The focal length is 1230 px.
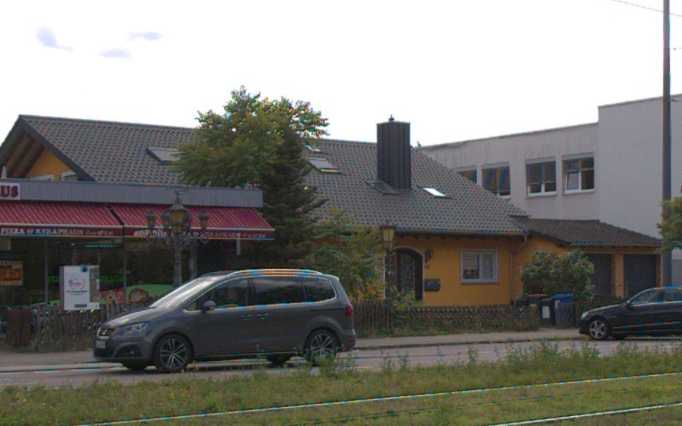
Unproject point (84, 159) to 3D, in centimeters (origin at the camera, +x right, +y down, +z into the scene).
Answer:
(-891, -176, 4358)

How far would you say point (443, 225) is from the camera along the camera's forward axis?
46667 millimetres

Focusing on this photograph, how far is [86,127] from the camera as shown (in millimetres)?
47523

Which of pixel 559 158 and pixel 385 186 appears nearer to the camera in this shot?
pixel 385 186

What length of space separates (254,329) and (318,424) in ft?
29.6

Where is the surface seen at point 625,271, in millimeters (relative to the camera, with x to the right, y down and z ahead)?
(11629, 2259, 49716)

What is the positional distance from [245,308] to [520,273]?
29227 mm

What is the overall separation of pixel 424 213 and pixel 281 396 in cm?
3209

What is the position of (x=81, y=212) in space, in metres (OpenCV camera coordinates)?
(-7.06, -0.01, 34.08)

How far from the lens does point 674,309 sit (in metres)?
33.5

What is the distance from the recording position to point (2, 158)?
4814cm

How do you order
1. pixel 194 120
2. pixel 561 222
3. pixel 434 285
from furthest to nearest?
pixel 561 222 > pixel 434 285 > pixel 194 120

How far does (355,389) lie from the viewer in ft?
53.6

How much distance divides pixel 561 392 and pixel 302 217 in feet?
74.8

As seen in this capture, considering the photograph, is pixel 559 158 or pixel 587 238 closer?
pixel 587 238

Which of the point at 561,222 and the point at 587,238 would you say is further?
the point at 561,222

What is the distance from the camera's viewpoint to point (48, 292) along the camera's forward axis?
34766mm

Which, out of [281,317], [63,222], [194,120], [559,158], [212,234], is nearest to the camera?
[281,317]

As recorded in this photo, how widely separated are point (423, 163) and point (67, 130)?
1648 cm

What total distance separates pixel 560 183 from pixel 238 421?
158ft

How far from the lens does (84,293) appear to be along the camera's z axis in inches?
1187

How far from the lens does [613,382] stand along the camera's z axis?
1739cm

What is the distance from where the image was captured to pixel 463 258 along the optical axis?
48141 mm
